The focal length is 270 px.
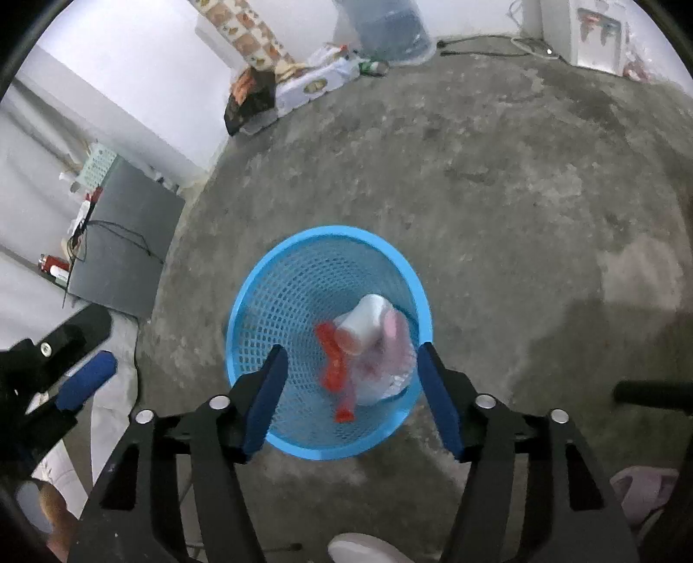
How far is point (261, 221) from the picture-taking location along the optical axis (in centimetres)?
70.7

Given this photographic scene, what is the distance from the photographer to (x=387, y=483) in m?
0.39

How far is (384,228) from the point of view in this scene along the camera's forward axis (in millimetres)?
539

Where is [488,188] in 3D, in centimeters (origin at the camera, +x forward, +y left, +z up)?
(47.0, -27.4, 19.8)

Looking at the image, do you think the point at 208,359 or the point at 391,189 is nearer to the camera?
the point at 391,189

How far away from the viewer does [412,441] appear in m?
0.40

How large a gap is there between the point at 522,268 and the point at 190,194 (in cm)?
127.0

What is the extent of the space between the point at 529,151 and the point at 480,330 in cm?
42.1

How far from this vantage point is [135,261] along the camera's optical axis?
30.73 inches

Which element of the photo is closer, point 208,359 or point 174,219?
point 208,359

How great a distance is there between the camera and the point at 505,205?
1.465 feet

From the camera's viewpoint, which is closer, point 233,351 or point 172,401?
point 233,351

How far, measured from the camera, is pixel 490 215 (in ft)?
1.49

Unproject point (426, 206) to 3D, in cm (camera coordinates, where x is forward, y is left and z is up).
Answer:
(51.5, -14.7, 16.1)

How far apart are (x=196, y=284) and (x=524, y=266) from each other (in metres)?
0.89

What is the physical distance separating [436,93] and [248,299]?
0.75 m

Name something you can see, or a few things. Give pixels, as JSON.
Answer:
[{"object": "red packet", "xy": [337, 362]}, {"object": "white cup", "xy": [364, 320]}, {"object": "shoe", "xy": [364, 548]}, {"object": "grey cabinet", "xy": [126, 243]}]

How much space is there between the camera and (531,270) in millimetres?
396
